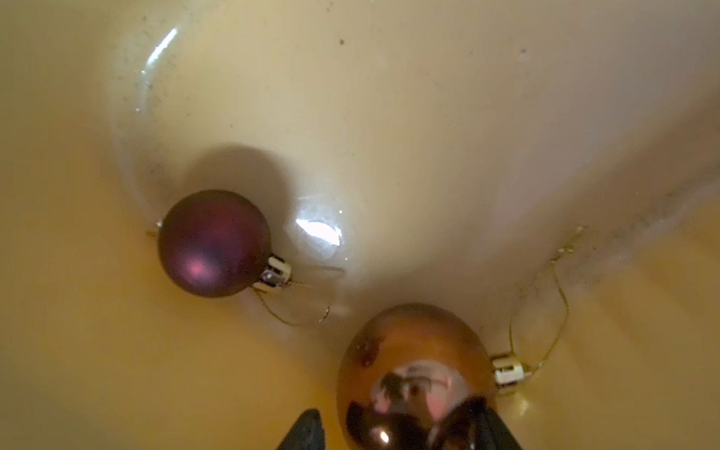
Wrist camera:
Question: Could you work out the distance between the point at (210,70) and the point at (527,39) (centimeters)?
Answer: 8.8 cm

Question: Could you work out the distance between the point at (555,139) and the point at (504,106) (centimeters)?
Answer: 1.8 cm

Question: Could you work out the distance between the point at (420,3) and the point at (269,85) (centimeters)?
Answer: 4.6 cm

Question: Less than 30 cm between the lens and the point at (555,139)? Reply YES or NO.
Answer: YES

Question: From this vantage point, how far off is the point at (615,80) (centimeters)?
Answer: 9.4 cm

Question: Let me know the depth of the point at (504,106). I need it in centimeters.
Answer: 10.0 cm

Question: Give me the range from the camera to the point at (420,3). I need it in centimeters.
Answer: 9.5 cm

